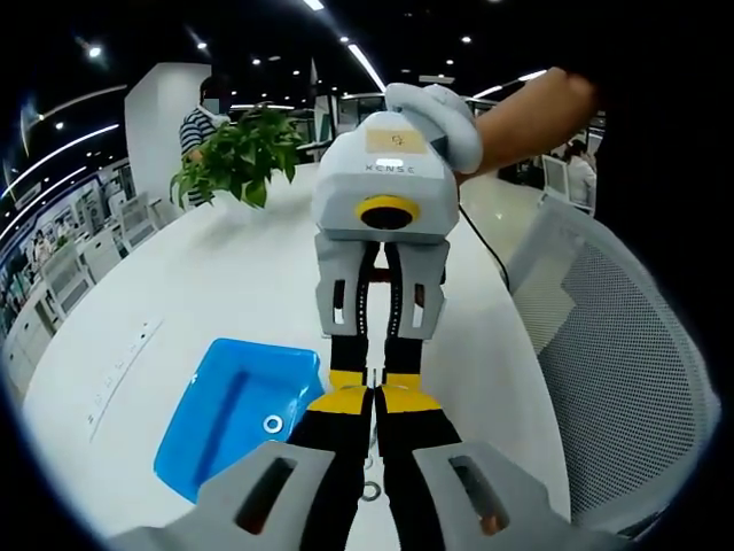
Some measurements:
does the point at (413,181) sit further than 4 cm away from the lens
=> yes
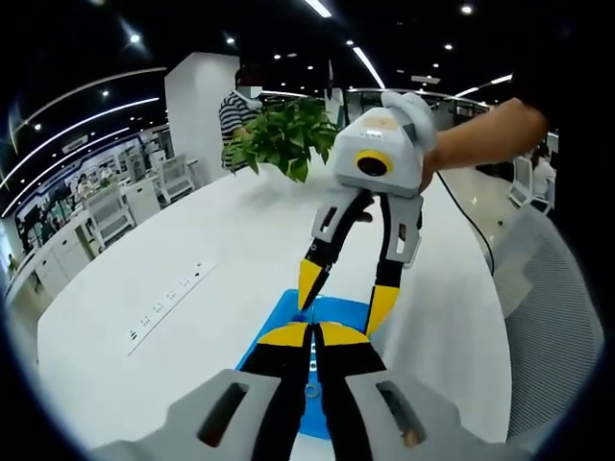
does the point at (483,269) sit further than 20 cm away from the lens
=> yes
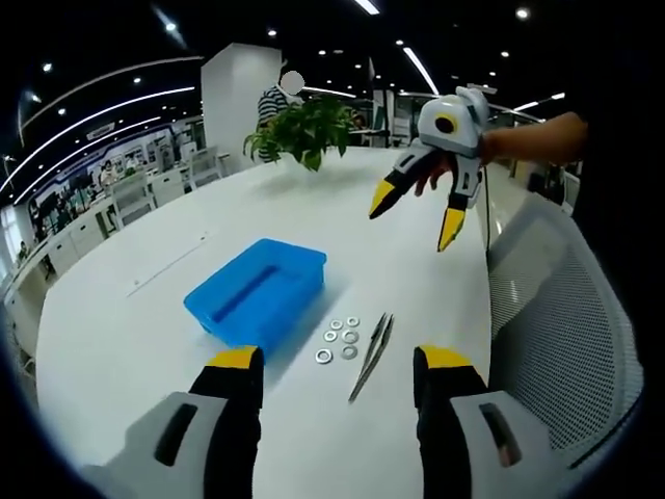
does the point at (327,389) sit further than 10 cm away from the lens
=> yes
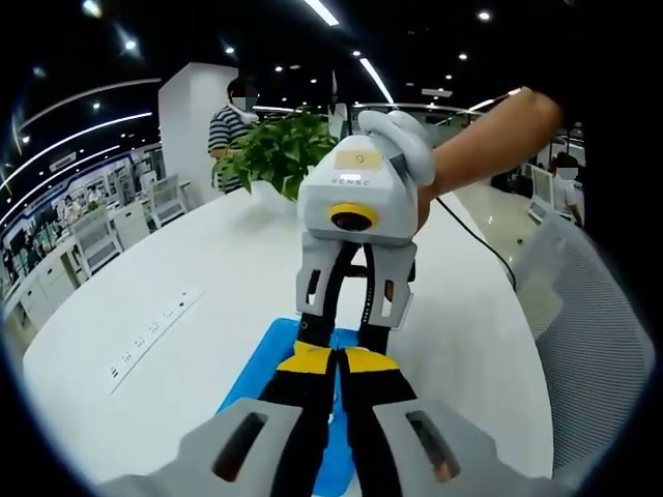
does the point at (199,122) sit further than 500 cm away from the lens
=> no
